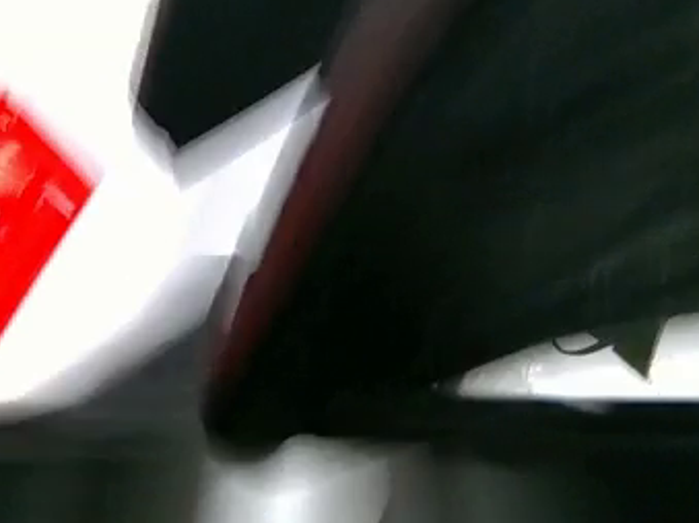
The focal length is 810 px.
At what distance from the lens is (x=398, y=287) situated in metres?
0.064

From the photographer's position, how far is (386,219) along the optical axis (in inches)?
2.29

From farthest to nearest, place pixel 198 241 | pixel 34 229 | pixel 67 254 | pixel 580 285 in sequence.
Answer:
pixel 198 241, pixel 67 254, pixel 34 229, pixel 580 285

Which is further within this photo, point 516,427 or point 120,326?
point 120,326

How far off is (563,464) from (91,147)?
0.381 metres

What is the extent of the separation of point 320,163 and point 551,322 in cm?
2.6

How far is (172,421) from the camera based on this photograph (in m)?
0.077

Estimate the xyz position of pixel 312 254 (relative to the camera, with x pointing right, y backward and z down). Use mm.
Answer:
(-3, -61, -1)

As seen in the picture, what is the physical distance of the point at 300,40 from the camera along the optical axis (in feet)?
0.370

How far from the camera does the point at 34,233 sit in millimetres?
343

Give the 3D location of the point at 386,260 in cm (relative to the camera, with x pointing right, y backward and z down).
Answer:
(0.3, -6.1, 0.0)

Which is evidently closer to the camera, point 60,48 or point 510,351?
point 510,351

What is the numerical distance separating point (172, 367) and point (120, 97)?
327mm

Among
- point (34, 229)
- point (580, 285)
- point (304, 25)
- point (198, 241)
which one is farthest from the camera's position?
point (198, 241)

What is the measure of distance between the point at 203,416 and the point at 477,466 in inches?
1.97

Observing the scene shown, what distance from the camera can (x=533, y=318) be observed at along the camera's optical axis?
70 millimetres

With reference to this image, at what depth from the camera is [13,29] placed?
1.225ft

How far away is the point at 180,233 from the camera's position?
401 millimetres

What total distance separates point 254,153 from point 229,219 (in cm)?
3.8

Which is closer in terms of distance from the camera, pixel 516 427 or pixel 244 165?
pixel 516 427

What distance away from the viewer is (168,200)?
0.399m

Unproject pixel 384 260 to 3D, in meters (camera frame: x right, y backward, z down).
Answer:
(0.003, -0.061, 0.000)
